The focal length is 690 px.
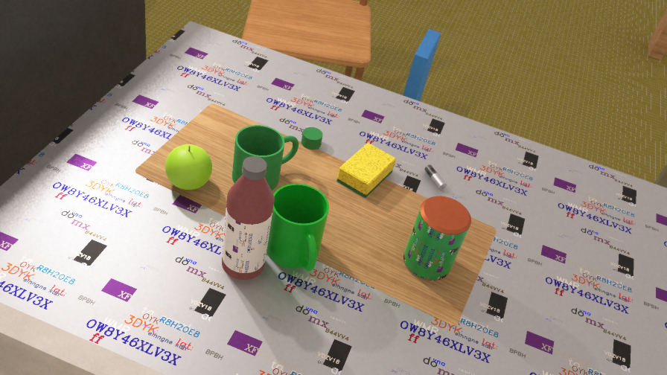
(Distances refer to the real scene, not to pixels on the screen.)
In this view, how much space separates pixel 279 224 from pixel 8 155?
0.560 metres

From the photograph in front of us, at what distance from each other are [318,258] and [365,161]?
0.208m

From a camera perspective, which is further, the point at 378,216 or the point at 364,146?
the point at 364,146

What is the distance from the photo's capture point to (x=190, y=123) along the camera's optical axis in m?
1.183

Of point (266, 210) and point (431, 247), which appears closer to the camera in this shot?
point (266, 210)

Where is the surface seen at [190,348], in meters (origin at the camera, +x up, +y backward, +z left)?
(-0.204, -0.867, 0.180)

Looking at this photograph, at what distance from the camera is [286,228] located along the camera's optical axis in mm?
936

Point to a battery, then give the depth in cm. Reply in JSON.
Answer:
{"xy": [435, 177], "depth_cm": 116.7}

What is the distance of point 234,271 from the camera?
37.32 inches

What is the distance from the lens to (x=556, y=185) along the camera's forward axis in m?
1.226

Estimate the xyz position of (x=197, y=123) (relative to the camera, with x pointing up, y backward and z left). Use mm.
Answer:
(111, -1186, 235)

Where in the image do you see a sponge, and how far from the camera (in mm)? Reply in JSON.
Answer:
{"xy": [365, 170], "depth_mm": 1121}

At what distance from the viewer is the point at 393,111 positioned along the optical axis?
130.6 centimetres

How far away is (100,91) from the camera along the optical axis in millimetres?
1405

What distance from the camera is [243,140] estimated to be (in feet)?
3.577

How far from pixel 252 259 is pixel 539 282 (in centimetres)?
44.3

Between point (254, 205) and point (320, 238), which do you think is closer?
point (254, 205)

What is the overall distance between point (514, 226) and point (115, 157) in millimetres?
658

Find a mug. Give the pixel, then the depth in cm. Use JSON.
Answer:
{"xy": [262, 145], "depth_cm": 111.1}

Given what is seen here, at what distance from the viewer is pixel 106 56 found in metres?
1.378

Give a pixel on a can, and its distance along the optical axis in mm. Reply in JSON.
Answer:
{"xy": [436, 237], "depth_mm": 949}
